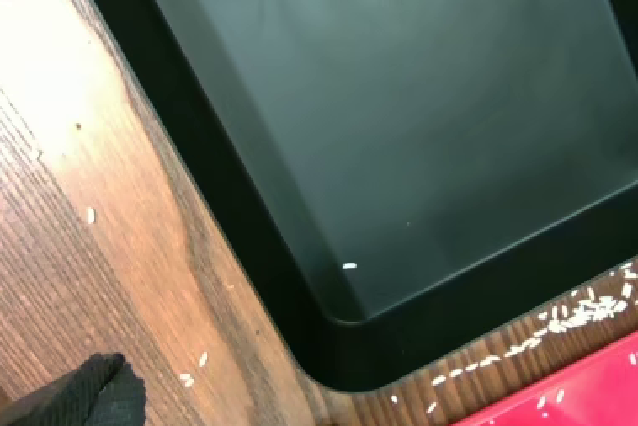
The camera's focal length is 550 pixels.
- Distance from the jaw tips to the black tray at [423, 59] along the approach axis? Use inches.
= 6.0
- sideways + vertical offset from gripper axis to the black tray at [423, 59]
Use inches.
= 0.3 to the right; 0.9 up
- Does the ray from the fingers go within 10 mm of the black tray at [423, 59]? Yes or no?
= No
